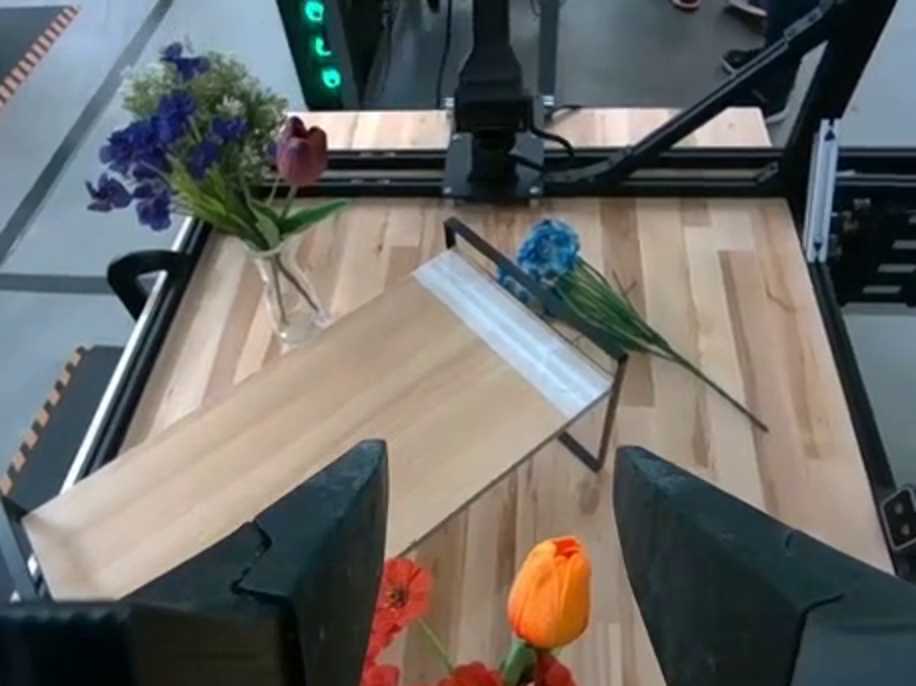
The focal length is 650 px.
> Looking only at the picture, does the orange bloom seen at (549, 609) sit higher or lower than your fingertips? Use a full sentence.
In the picture, the orange bloom seen at (549, 609) appears lower than the fingertips.
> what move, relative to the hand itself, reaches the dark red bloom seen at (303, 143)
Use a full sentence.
The end effector reaches the dark red bloom seen at (303, 143) with its fingertips after moving 4.4 inches left, 1.9 inches up and 14.3 inches forward.
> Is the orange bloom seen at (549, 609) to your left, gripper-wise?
No.
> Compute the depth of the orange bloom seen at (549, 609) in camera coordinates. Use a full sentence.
The camera sees the orange bloom seen at (549, 609) at a depth of 10.0 inches.
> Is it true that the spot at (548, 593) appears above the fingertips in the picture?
No.
